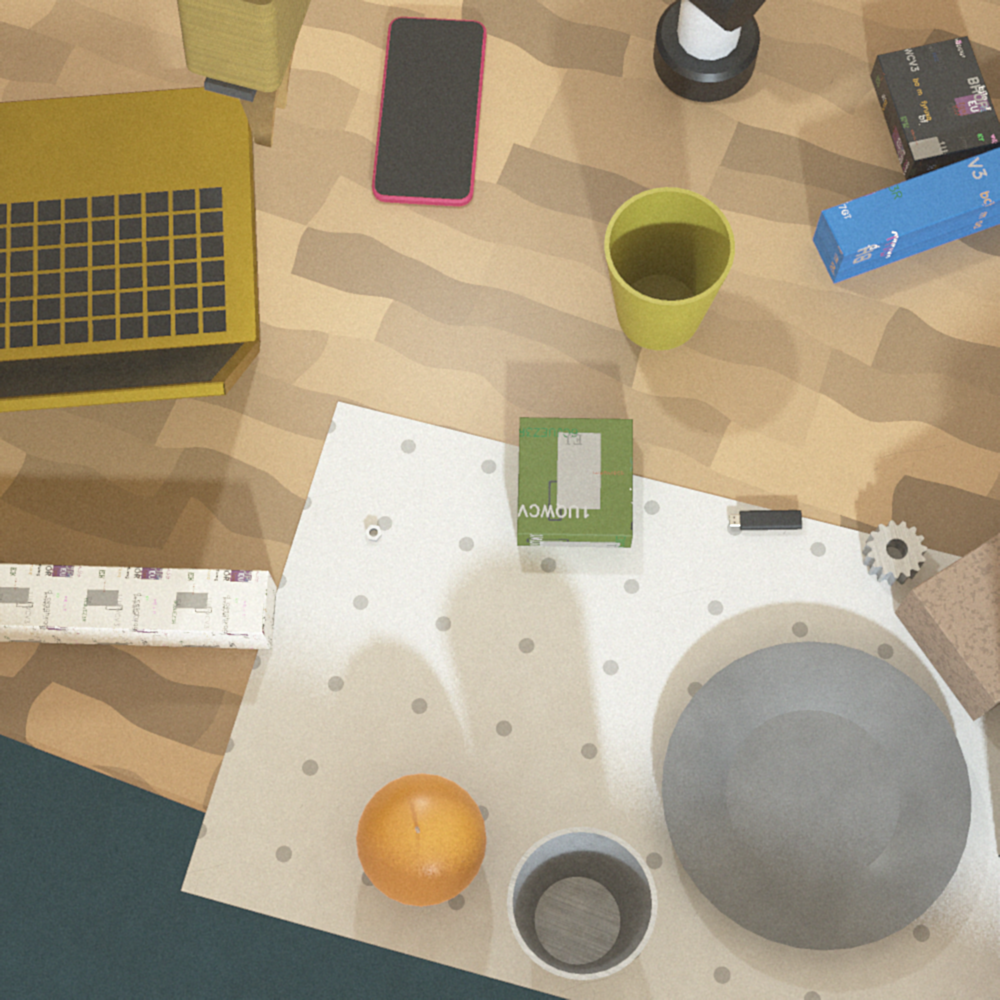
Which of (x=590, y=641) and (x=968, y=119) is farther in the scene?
(x=968, y=119)

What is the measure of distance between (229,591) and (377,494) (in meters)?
0.13

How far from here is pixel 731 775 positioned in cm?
112.9

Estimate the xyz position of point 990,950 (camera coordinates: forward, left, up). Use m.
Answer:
(1.097, -0.302, -0.277)

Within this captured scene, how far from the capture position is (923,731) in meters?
1.13

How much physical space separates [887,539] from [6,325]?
0.61 m

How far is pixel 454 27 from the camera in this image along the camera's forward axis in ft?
4.27

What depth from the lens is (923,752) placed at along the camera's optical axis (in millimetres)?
1124

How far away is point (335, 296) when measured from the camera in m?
1.24

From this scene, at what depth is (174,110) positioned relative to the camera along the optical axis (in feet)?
4.20

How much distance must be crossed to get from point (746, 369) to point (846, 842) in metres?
0.33

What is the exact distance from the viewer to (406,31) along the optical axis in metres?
1.30

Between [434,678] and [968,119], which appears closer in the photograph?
[434,678]

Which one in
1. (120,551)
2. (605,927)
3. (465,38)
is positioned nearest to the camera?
(605,927)

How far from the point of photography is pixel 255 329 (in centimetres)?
122.4

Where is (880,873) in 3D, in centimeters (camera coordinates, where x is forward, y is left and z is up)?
(110.5, -23.6, -23.2)

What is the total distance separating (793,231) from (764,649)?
30.9 centimetres

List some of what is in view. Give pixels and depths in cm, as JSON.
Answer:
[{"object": "plug", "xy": [767, 520], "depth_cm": 117.9}, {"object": "gear", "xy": [899, 542], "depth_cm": 116.6}]
